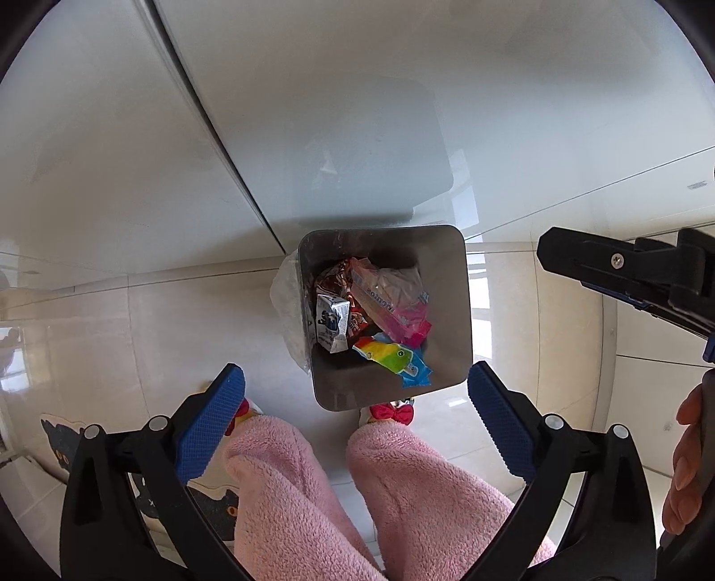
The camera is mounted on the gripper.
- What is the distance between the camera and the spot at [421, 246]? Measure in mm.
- roughly 377 millimetres
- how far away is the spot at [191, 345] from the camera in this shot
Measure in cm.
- roughly 57.0 centimetres
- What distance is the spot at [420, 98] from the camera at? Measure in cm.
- roughly 10.9 centimetres
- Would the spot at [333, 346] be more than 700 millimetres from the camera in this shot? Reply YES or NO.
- NO
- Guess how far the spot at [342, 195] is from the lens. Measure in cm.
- roughly 24.9 centimetres
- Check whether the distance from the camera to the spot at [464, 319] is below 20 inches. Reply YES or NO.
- YES
